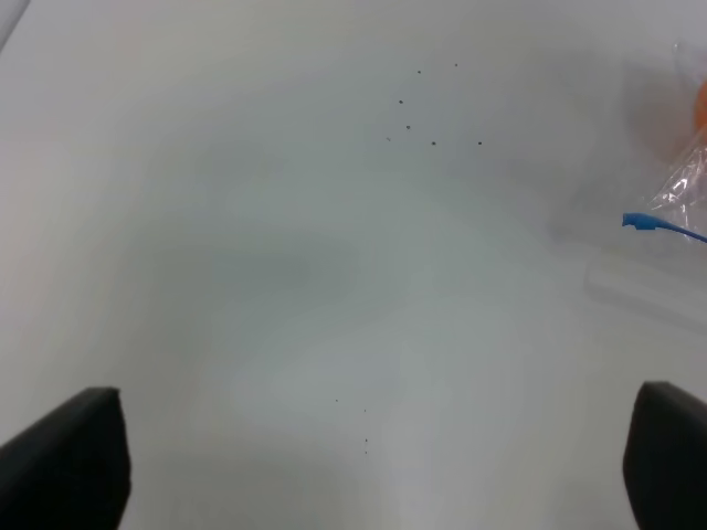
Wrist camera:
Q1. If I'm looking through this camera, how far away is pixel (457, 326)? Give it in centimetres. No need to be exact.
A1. 39 centimetres

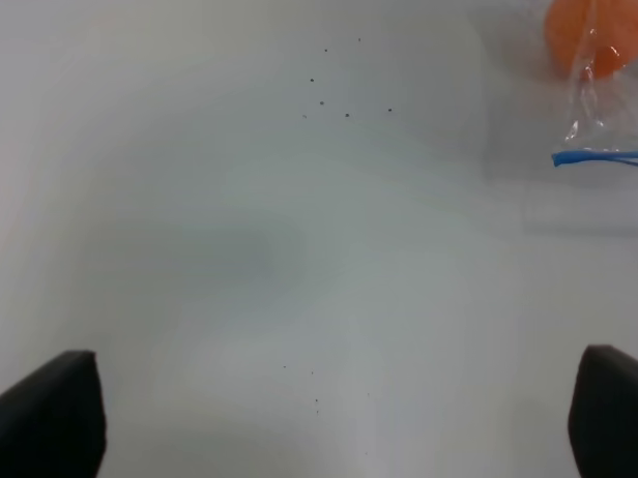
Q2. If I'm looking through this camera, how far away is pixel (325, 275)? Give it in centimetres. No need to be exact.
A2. 40 centimetres

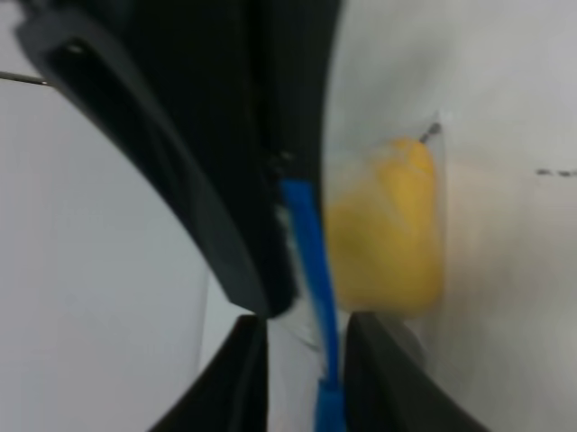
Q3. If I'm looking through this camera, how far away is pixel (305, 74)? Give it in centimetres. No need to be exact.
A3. 11 centimetres

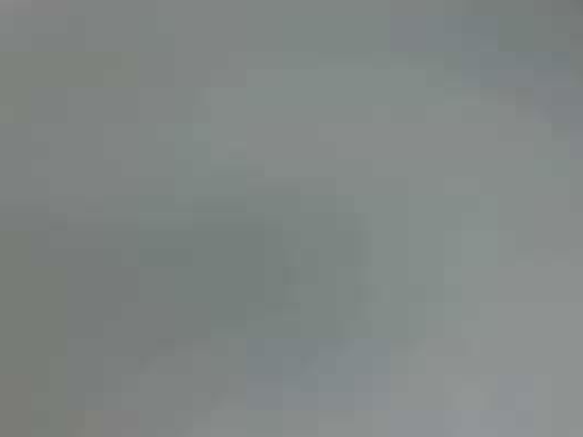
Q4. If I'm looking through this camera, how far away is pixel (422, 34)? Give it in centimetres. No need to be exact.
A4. 46 centimetres

